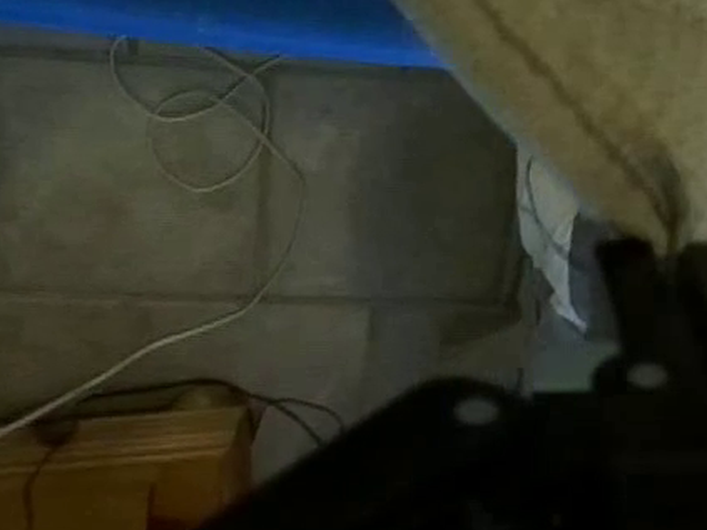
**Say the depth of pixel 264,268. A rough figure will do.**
Seen from the camera, pixel 264,268 lies at a depth of 1.6m.

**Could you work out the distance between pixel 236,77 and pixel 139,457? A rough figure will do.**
The distance of pixel 236,77 from pixel 139,457 is about 0.5m.

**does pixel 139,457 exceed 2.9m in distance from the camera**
no

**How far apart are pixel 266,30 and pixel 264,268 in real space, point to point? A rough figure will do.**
A straight line from pixel 266,30 to pixel 264,268 would be 1.1m long.

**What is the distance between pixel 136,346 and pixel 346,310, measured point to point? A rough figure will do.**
The Euclidean distance from pixel 136,346 to pixel 346,310 measures 0.3m.

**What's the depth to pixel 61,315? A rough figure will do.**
Looking through the camera, pixel 61,315 is about 1.6m away.

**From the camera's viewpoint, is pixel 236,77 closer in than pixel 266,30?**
no

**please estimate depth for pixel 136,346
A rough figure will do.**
From the lens, pixel 136,346 is about 1.6m away.

